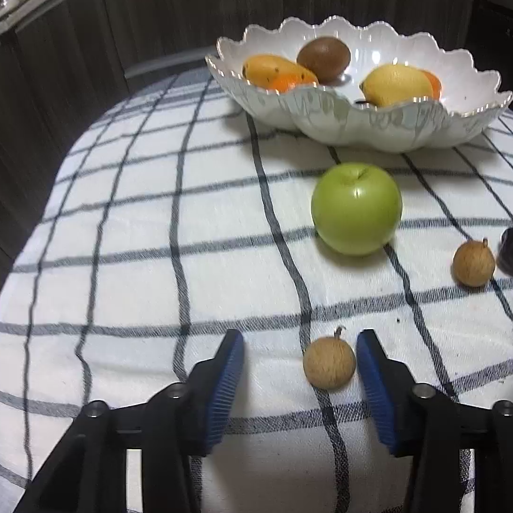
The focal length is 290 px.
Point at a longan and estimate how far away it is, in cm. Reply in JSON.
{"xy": [329, 363], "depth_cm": 10.8}
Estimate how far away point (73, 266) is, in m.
0.16
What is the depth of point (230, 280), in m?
0.15
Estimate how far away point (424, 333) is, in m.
0.13
